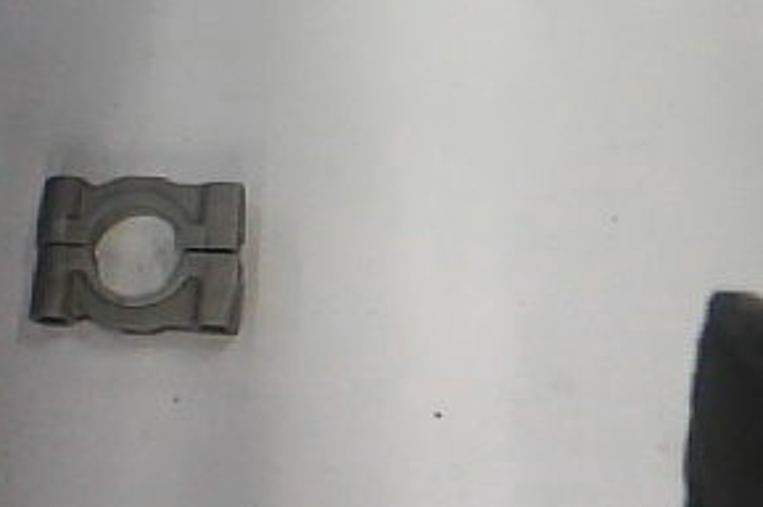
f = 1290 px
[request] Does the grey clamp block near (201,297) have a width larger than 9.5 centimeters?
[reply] No
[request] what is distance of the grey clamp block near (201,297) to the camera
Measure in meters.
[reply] 0.33 meters
